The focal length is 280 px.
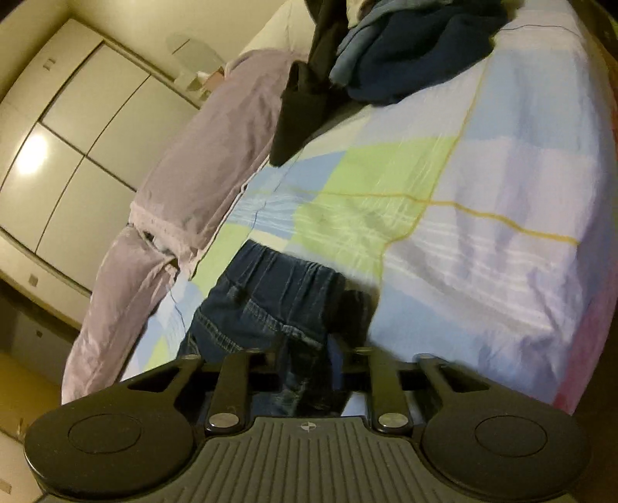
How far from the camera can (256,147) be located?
676 mm

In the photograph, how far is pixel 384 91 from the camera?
0.313 meters

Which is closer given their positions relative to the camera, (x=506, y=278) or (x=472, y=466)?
(x=472, y=466)

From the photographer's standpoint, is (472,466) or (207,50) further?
(207,50)

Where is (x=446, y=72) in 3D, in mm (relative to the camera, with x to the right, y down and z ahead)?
(157, -217, 237)

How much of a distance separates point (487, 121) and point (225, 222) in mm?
564

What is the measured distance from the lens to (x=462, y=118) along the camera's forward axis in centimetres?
20.4

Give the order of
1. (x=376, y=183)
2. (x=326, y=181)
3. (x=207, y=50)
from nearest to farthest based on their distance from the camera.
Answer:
(x=376, y=183) < (x=326, y=181) < (x=207, y=50)

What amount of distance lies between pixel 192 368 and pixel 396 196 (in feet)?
0.670

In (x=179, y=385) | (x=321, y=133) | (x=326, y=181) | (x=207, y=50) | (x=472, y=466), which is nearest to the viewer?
(x=472, y=466)

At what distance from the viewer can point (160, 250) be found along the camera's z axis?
2.546 feet

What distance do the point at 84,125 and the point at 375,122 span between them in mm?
2366

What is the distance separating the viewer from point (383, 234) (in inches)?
8.40

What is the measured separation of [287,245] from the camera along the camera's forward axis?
13.62 inches

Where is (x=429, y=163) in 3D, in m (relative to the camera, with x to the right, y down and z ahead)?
(0.104, -0.089, 0.215)

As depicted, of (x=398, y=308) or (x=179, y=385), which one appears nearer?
(x=179, y=385)

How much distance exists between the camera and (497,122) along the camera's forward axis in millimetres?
168

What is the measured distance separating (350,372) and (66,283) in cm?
254.3

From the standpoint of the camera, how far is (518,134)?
14.8 centimetres

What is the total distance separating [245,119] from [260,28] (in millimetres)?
745

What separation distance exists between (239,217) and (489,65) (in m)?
0.510

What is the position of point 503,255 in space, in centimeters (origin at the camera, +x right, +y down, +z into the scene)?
(10.9, -0.8, 13.2)

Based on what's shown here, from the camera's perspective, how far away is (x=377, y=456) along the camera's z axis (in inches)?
1.85
